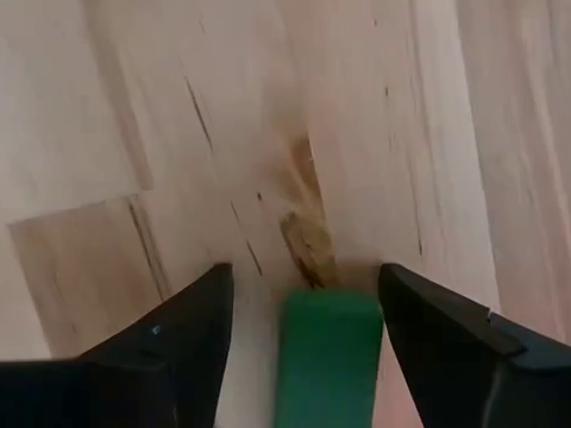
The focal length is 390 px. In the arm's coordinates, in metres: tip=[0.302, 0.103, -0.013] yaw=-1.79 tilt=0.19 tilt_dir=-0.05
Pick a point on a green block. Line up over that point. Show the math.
Green block: at (330, 350)
Where the gripper would land: (315, 280)
Offset right in the picture ≈ 0.003 m
Offset up in the picture ≈ -0.014 m
Picture right, in the arm's axes = (cos(yaw), sin(yaw)) = (cos(-1.79), sin(-1.79)) = (-0.217, -0.976)
Picture up, in the arm's axes = (-sin(yaw), cos(yaw)) = (0.976, -0.217)
Move = offset right × picture right + offset up × picture up = 0.003 × (-0.217, -0.976) + (-0.014) × (0.976, -0.217) = (-0.014, 0.000) m
Goal = tip + move = (0.302, 0.103) + (-0.014, 0.000) = (0.288, 0.103) m
Length of the move = √((-0.014)² + 0.000²) = 0.014 m
Already lined up (within 0.02 m)? 0.014 < 0.02, so yes
